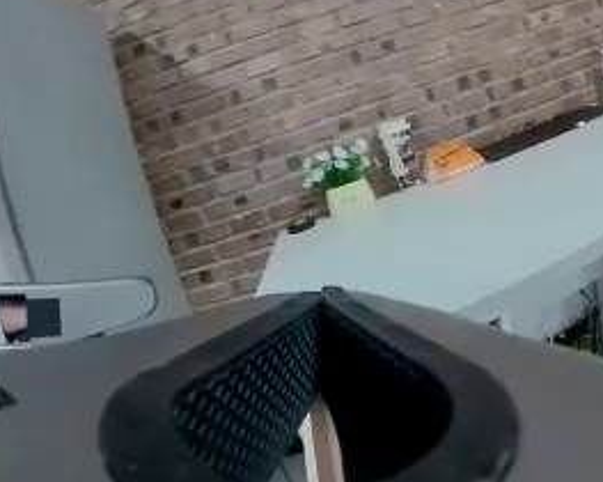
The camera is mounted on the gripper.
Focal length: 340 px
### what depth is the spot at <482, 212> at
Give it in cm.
58.5 cm

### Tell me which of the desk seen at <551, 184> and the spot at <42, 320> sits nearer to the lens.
the spot at <42, 320>

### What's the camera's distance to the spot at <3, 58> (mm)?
420 mm

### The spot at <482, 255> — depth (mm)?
454 mm

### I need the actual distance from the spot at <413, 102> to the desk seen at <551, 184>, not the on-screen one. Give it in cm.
47.6 cm

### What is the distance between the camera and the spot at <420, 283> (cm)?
46.0 cm

